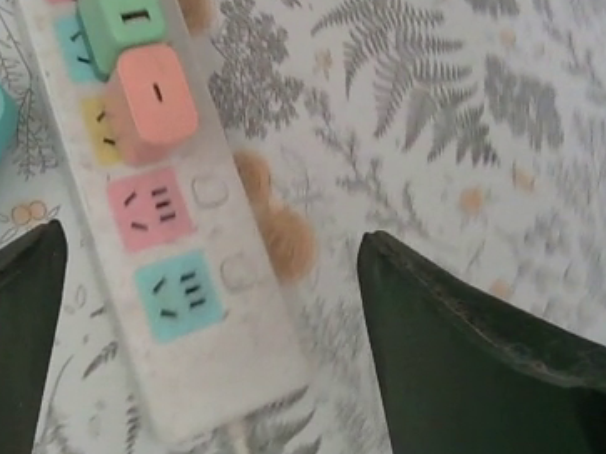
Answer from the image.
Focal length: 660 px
Which image half, right or left, should the arm drop a lid in so it shares a side with the white power strip? -> Left
With a gradient filter shading the lower part of the frame, which of the white power strip or the green plug near (129,4) receives heavier shading? -> The white power strip
If a waterline drawn on the image rose steadily from its bottom edge, which of the green plug near (129,4) or the white power strip would it reach first? -> The white power strip
